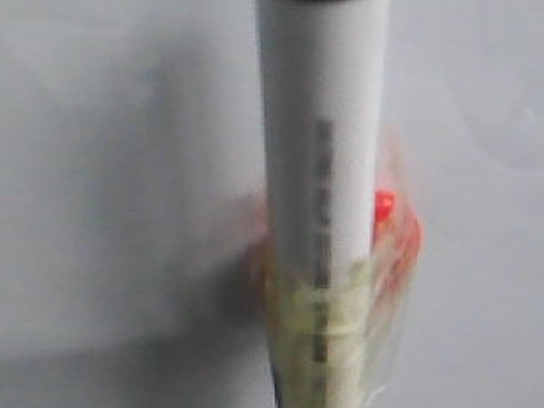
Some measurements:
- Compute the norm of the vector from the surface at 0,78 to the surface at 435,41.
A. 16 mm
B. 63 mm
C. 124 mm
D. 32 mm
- B.
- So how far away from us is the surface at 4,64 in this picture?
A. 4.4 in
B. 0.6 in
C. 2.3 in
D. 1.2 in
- A.
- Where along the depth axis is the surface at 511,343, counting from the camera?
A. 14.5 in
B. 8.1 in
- B.
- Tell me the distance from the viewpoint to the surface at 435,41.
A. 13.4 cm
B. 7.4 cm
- A.
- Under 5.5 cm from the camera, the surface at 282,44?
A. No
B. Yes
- A.
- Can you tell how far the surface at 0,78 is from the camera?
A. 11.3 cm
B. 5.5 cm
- A.
